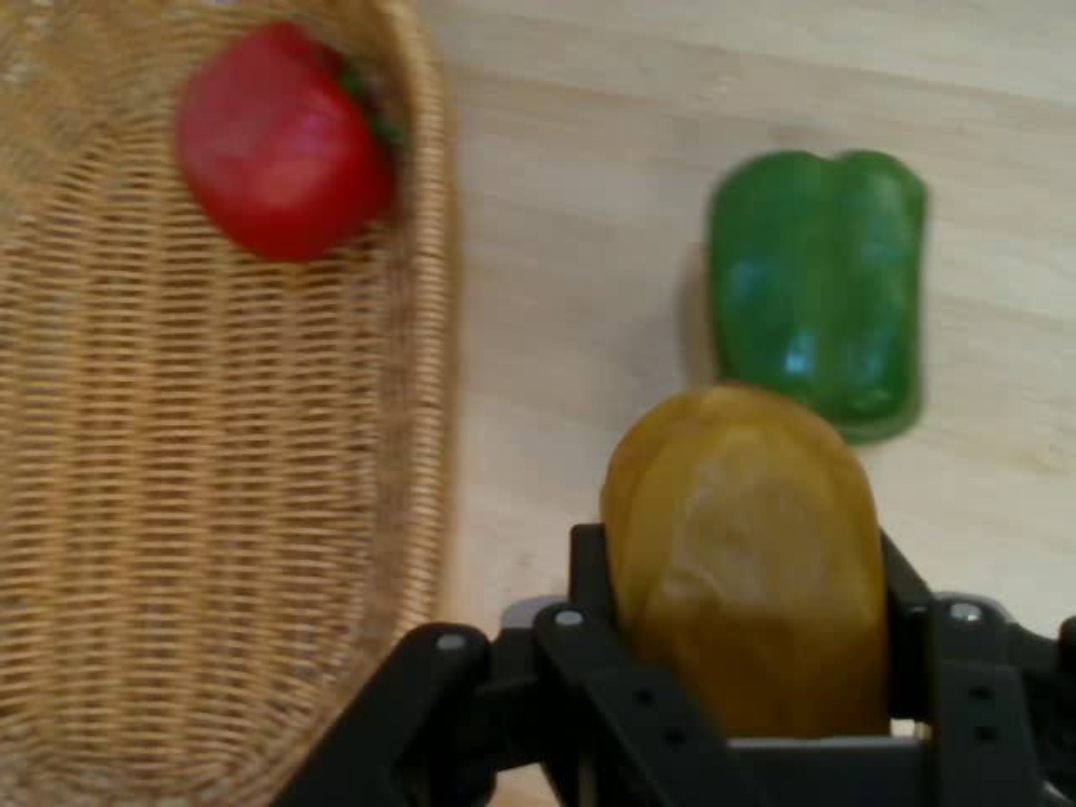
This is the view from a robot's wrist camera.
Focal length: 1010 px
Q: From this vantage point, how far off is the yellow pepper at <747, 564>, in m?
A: Depth: 0.149 m.
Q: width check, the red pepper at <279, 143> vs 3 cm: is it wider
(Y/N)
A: Y
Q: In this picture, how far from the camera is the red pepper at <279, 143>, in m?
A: It's 0.318 m away.
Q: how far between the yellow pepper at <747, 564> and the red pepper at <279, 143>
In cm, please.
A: I'd say 22.8 cm.
